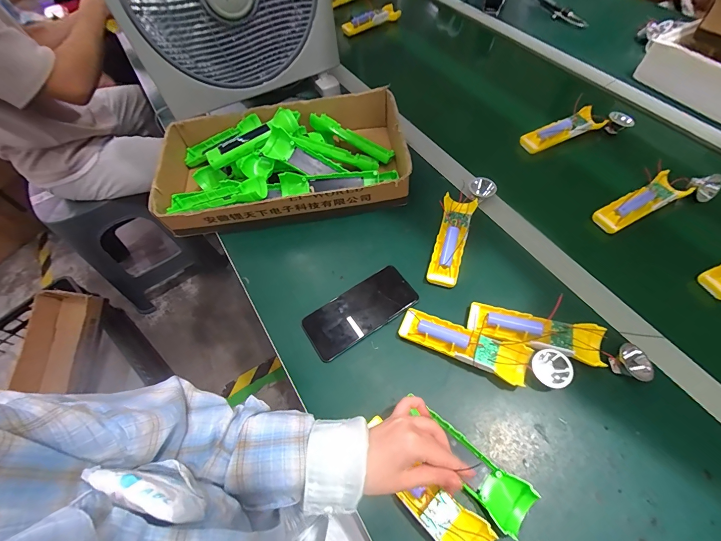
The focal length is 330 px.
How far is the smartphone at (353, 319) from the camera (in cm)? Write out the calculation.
Edges: (311, 343), (405, 280)
Actual size across the line of sight ≈ 16.2 cm
Size in the image = √((405 − 311)² + (343 − 280)²) = 113 px
Distance from the camera = focal length × actual size / size in the image = 330 × 16.2 / 113 = 47.3 cm
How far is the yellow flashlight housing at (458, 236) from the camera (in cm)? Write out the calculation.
Edges: (478, 177), (431, 284)
Actual size across the line of sight ≈ 18.2 cm
Size in the image = √((478 − 431)² + (284 − 177)²) = 117 px
Distance from the camera = focal length × actual size / size in the image = 330 × 18.2 / 117 = 51.3 cm
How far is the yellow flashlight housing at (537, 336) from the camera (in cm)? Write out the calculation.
Edges: (468, 313), (600, 347)
Actual size across the line of sight ≈ 17.6 cm
Size in the image = √((600 − 468)² + (347 − 313)²) = 136 px
Distance from the camera = focal length × actual size / size in the image = 330 × 17.6 / 136 = 42.7 cm
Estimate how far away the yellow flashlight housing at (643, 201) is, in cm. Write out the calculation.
Edges: (605, 232), (694, 187)
Actual size across the line of sight ≈ 16.0 cm
Size in the image = √((694 − 605)² + (232 − 187)²) = 100 px
Distance from the camera = focal length × actual size / size in the image = 330 × 16.0 / 100 = 52.8 cm
